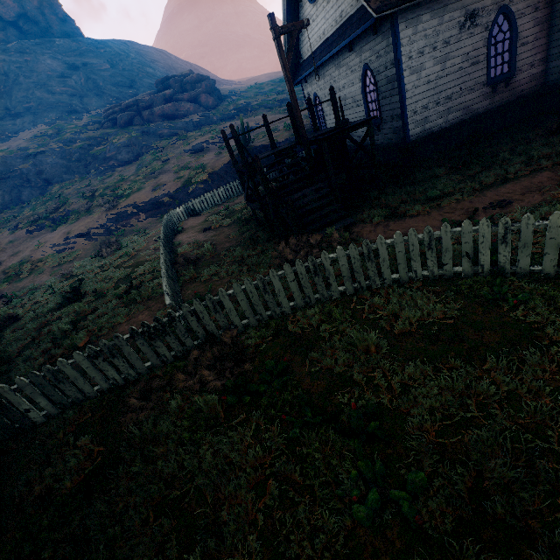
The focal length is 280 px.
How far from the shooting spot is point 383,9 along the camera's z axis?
8359 mm

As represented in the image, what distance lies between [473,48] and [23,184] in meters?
44.9

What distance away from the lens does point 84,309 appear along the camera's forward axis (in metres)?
9.27

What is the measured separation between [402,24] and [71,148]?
42.7 m

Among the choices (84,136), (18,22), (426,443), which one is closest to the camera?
(426,443)

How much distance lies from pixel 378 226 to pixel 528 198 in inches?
126

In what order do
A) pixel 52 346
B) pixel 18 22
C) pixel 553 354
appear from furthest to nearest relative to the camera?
pixel 18 22 → pixel 52 346 → pixel 553 354

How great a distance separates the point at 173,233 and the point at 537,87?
17187 millimetres

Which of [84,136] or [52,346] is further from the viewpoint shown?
[84,136]

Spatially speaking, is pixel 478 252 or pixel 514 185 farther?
pixel 514 185

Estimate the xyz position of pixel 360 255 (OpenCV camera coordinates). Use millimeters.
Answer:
(1841, -573, 6438)

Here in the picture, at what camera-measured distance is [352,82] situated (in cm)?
1248

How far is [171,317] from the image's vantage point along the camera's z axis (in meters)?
5.07

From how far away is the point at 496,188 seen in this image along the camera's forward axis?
7.16 meters

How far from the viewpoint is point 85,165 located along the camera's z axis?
34.6 meters

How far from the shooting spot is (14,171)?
1368 inches

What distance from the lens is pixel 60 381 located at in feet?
16.3

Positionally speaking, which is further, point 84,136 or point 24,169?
point 84,136

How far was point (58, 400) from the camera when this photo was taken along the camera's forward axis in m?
5.11

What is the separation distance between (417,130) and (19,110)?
65044 millimetres

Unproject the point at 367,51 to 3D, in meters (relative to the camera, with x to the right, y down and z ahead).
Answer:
(3.36, -8.73, 10.69)

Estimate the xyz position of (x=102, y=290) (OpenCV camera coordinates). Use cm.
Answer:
(-687, 42, 1086)

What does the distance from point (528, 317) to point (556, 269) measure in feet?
3.53
